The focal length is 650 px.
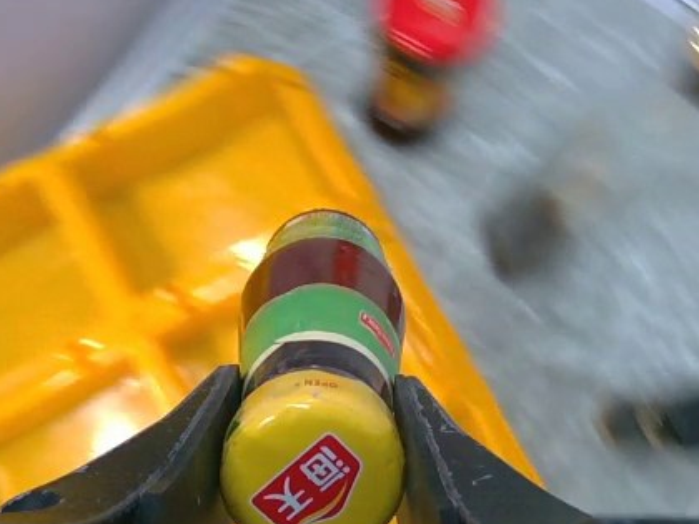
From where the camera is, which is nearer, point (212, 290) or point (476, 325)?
point (212, 290)

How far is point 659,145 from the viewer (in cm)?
51.2

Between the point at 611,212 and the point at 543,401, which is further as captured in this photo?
the point at 611,212

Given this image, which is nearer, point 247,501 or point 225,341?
point 247,501

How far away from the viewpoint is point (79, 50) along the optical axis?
0.481 meters

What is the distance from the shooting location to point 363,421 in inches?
4.38

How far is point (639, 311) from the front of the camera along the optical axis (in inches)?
18.85

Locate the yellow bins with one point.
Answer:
[5,275]

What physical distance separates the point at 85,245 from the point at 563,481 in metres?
0.351

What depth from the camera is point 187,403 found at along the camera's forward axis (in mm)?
117

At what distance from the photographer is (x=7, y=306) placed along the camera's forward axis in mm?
440

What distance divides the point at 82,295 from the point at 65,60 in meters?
0.171

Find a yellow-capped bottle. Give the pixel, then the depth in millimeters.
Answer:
(322, 325), 141 millimeters

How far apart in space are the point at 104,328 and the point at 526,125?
340 millimetres

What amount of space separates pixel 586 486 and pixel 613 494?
0.065 feet

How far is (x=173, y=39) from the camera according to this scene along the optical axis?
1.707ft

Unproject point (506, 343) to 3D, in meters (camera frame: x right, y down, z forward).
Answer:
(0.113, 0.059, 0.467)

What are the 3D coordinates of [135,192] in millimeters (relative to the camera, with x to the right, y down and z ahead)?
(-149, -48, 459)

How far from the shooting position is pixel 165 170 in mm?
461
